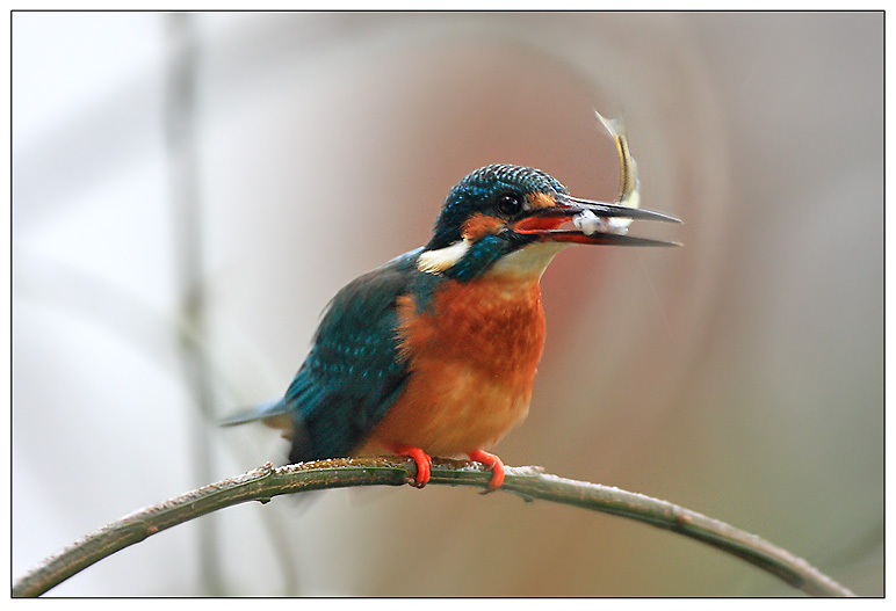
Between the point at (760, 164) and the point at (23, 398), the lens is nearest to the point at (23, 398).
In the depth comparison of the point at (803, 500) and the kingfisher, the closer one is the kingfisher.
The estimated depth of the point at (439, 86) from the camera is 482 millimeters.
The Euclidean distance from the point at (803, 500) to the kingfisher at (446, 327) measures 181 millimeters.
